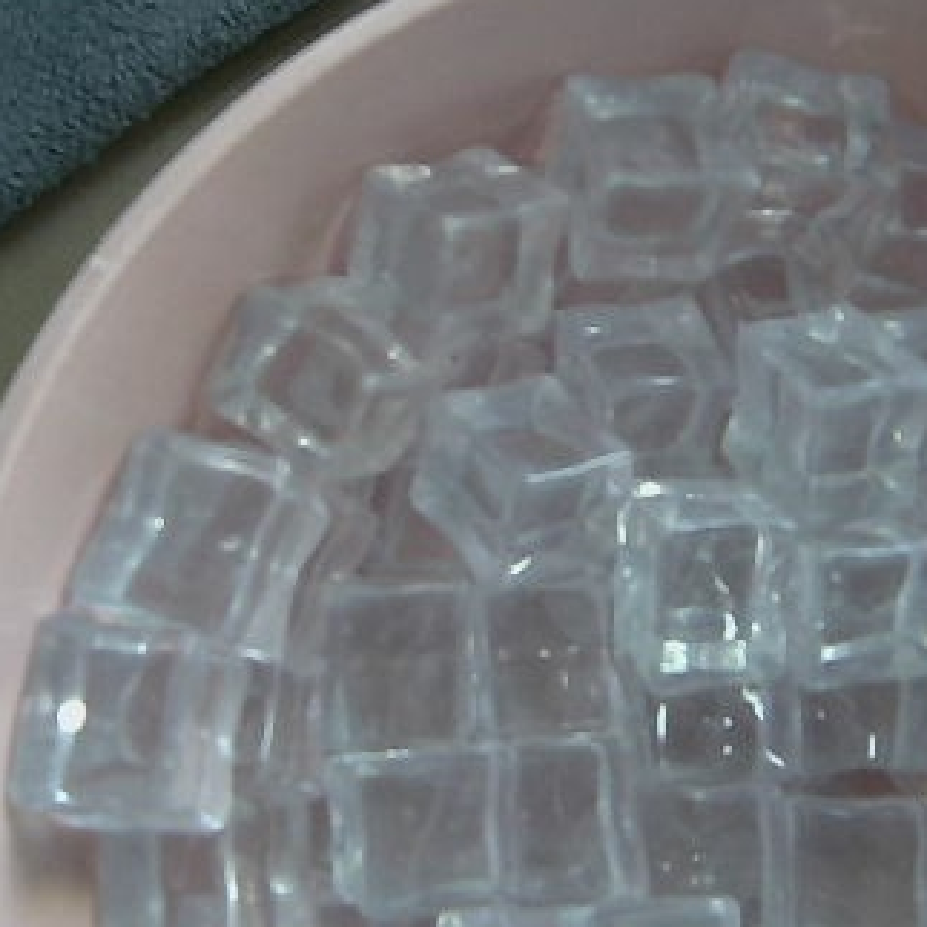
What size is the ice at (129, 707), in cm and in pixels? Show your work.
Actual size ≈ 2.4 cm
Endpoints: (114, 829), (140, 624)
Size in the image = √((140 − 114)² + (829 − 624)²) = 207 px
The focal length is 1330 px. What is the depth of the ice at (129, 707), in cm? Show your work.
Distance from the camera = focal length × actual size ÷ size in the image = 1330 × 2.4 ÷ 207 = 15.4 cm
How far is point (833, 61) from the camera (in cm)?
18.6
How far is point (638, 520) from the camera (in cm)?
18.5
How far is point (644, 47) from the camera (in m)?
0.179
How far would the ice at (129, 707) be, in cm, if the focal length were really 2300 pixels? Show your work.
Distance from the camera = focal length × actual size ÷ size in the image = 2300 × 2.4 ÷ 207 = 26.7 cm
